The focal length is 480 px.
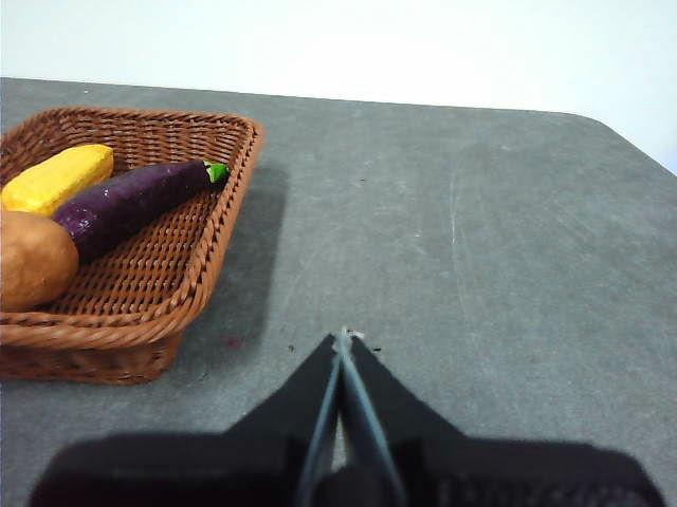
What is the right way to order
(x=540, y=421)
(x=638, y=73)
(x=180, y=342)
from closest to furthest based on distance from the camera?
(x=540, y=421) < (x=180, y=342) < (x=638, y=73)

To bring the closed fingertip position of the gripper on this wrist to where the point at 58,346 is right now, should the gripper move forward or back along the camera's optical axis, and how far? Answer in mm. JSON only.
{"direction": "forward", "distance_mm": 67}

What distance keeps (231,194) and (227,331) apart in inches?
3.43

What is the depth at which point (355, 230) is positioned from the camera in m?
0.406

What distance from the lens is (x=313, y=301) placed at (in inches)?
12.78

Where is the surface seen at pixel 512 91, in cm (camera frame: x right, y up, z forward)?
(24.4, 23.8, 70.8)

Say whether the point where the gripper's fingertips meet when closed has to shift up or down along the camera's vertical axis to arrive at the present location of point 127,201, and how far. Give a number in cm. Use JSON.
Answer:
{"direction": "up", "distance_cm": 6.0}

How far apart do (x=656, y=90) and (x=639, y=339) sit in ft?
1.822

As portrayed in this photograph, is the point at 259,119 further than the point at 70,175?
Yes

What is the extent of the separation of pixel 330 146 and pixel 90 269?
0.316m

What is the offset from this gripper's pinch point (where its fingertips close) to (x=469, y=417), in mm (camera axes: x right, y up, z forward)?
(65, -63, 122)

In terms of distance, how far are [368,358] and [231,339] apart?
0.640 feet

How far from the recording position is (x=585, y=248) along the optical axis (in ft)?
1.340

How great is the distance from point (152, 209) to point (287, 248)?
0.102 meters

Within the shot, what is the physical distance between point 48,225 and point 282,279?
0.479 ft

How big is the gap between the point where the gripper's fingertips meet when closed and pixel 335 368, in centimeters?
2.9

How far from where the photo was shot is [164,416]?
24.2cm

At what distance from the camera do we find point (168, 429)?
0.236m

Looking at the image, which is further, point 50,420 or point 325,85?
point 325,85

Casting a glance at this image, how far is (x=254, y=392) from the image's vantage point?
0.259 metres

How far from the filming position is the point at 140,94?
65.3cm

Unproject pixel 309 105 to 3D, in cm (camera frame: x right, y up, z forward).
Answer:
(-5.3, 20.9, 67.9)

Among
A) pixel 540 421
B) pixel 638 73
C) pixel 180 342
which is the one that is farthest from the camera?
pixel 638 73

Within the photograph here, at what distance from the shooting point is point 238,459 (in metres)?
0.054

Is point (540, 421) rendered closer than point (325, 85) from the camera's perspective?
Yes

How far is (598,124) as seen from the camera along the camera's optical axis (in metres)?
0.712

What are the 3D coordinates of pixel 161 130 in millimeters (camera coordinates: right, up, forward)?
(-163, 107, 421)
